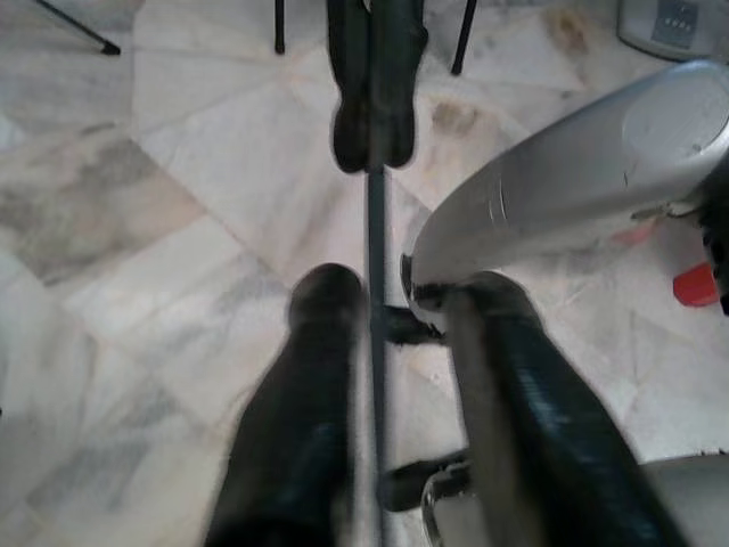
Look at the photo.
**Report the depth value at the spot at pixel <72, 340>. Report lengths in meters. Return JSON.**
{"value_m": 0.821}

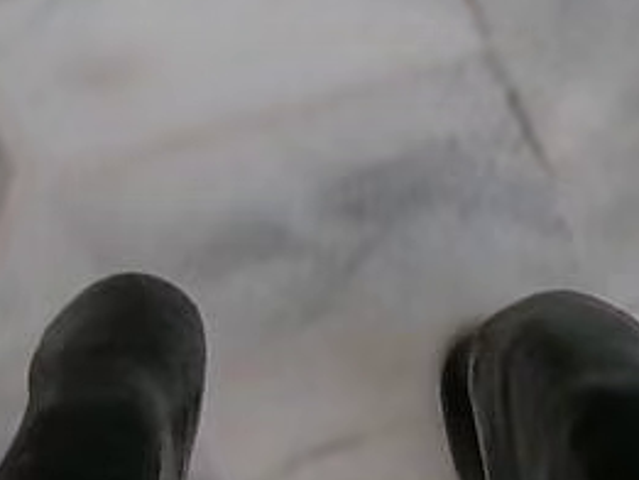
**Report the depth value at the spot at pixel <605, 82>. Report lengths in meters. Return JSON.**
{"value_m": 0.638}

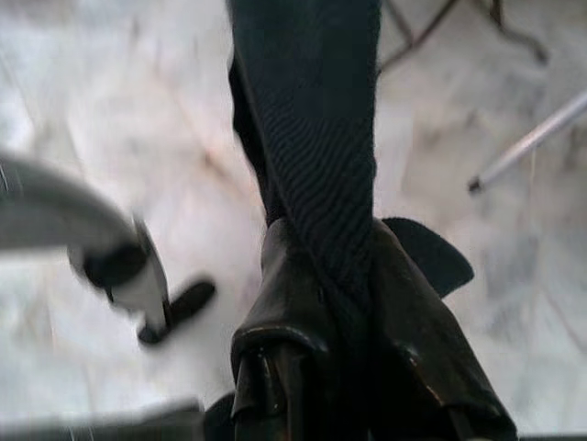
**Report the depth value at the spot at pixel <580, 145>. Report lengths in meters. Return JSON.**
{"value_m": 0.937}

